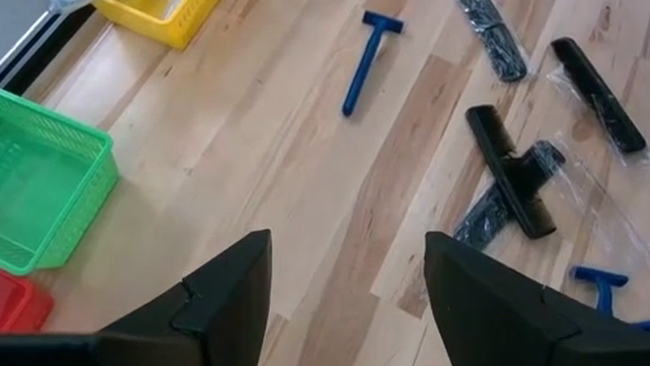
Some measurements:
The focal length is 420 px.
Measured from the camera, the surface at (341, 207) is 13.9 in away.
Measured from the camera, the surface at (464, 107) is 15.3 in away.
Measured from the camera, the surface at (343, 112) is 15.0 in away.
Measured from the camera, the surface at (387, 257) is 13.4 in away.
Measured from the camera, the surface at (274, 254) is 13.3 in away.
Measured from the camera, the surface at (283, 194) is 14.0 in away.
